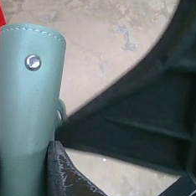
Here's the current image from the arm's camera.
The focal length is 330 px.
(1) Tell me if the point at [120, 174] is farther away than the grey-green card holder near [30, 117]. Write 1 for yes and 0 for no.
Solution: 1
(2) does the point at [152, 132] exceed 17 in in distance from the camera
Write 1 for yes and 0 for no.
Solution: 0
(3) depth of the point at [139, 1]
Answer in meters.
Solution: 0.695 m
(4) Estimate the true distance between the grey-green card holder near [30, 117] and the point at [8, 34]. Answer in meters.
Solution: 0.035 m
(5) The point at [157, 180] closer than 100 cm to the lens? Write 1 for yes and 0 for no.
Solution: 1
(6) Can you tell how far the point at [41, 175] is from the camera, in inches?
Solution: 5.0 in
